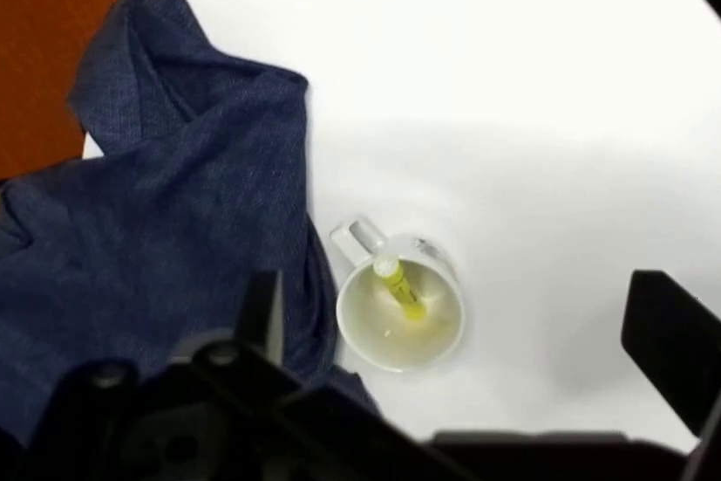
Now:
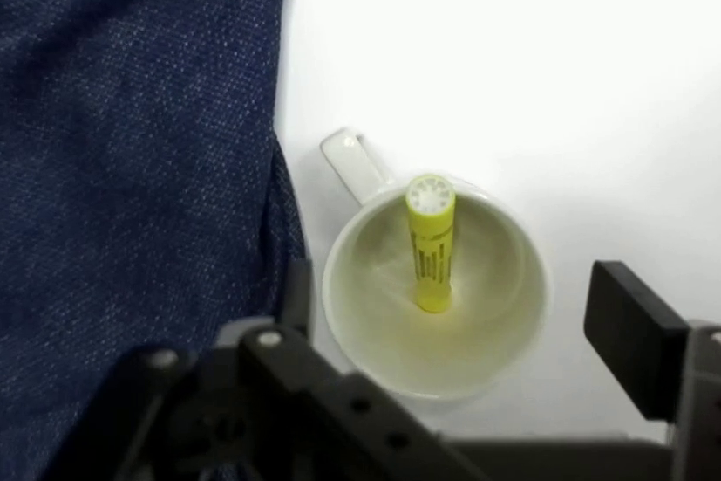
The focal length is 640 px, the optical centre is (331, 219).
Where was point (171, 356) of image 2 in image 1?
on the gripper
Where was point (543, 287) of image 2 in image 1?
[460, 307]
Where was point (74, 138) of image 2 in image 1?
[190, 230]
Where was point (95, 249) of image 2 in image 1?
[207, 294]
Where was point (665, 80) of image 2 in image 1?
[543, 170]
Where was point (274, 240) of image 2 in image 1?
[313, 281]
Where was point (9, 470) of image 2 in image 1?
hidden
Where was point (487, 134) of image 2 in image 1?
[437, 209]
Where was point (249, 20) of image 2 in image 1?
[286, 158]
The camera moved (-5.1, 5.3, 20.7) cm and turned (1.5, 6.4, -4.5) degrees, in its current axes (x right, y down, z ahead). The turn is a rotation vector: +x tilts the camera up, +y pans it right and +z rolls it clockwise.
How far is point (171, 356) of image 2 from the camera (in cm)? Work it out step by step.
Match in image 1: it moves with the camera, so can't triangulate
Depth ≈ 11.3 cm
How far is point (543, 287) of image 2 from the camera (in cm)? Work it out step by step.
Match in image 1: (460, 307)
Lens distortion: small
Without the rotation = (460, 307) rotated by (-1.5, -6.4, 4.5) degrees = (380, 330)
Shift in x = 380 - 543 = -163 px
Pixels from centre = 380 - 331 = 49 px
Depth = (focal length · move right - pixels from centre · move ahead) / shift = (640 · (-5.1) - 49 · 20.7) / (-163) = (-3264 - 1014.3) / (-163) = -4278.3 / (-163) = 26.2 cm
